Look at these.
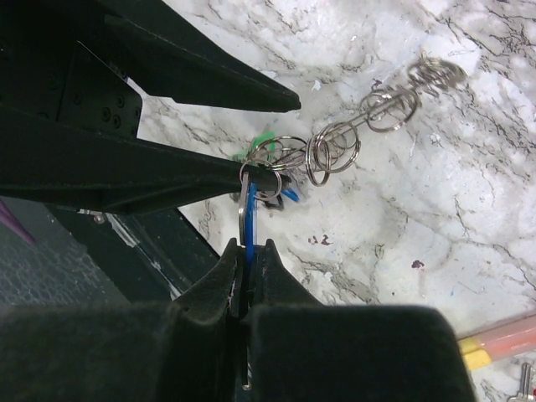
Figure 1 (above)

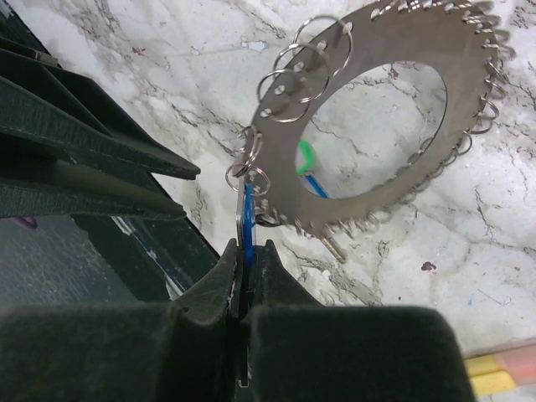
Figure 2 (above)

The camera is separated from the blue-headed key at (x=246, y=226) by 12 cm.
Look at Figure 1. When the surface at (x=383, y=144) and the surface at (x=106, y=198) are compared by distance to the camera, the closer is the surface at (x=106, y=198).
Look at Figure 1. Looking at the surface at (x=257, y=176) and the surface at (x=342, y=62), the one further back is the surface at (x=342, y=62).
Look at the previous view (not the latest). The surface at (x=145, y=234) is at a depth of 35 cm.
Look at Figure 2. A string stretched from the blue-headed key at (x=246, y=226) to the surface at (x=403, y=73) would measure 16 cm.
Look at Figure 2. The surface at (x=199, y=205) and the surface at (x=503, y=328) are 25 cm apart.
